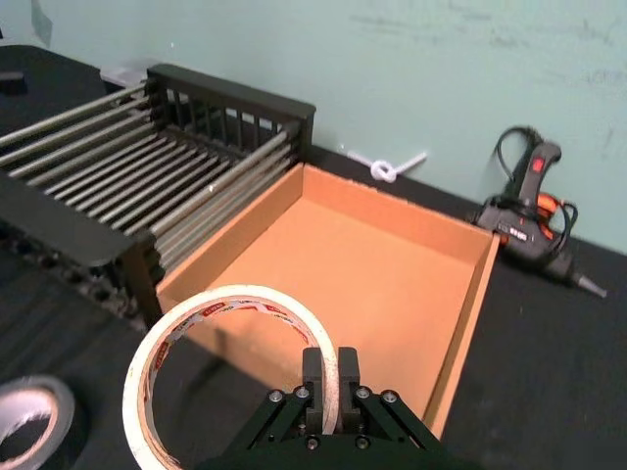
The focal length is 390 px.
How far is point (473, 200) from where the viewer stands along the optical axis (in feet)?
1.419

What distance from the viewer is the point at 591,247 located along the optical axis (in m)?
0.386

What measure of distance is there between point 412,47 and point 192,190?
0.261 metres

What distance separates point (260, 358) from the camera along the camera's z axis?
0.237 meters

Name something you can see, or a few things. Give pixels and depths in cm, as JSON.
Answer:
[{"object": "brown box", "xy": [362, 274], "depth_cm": 33.6}, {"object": "white tape", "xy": [196, 308], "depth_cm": 18.8}]

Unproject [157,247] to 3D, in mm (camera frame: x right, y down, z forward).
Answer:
(-107, 4, 259)

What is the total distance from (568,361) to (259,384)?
0.228 m

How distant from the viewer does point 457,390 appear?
26.3 centimetres

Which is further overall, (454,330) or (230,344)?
(454,330)

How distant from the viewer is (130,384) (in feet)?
0.544

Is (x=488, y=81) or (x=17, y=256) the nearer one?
(x=17, y=256)

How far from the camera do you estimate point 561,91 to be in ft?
1.085

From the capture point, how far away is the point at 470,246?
344 millimetres

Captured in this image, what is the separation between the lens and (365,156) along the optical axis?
1.565 ft

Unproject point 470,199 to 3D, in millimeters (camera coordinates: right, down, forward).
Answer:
(174, -47, 434)

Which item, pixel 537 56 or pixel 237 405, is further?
pixel 537 56

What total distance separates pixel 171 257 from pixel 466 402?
0.741 ft

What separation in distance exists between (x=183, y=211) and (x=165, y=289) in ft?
0.182
